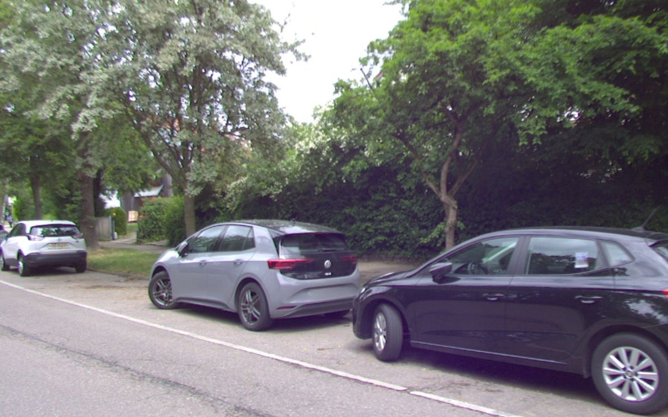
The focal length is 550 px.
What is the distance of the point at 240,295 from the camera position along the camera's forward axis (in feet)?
26.4

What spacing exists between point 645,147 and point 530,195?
358 centimetres

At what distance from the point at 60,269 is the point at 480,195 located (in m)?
12.7

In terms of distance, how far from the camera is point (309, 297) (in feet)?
25.0

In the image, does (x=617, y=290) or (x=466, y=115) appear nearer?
(x=617, y=290)

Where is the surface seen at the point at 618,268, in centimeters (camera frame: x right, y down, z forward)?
(234, 48, 438)

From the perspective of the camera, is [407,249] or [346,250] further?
[407,249]

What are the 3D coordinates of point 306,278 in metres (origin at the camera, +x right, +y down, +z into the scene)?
(-0.37, 0.94, 7.66)

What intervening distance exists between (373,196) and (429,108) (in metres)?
6.43

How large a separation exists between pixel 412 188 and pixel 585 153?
4798 mm

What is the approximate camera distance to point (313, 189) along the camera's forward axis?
18.1m

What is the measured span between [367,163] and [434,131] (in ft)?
9.43

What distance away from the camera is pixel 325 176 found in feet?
49.8

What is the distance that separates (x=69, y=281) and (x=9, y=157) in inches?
511

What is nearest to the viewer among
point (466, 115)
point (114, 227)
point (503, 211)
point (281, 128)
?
point (466, 115)

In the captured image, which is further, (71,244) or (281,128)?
(71,244)

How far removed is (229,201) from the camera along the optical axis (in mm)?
21112

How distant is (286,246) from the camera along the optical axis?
7.76 m

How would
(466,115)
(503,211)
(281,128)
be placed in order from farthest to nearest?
(281,128) → (503,211) → (466,115)

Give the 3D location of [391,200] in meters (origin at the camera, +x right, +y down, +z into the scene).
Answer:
(1.56, -0.21, 14.75)

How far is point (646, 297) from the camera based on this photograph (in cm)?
422

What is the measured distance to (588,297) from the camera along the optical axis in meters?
4.38

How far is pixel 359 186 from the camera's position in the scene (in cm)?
1517
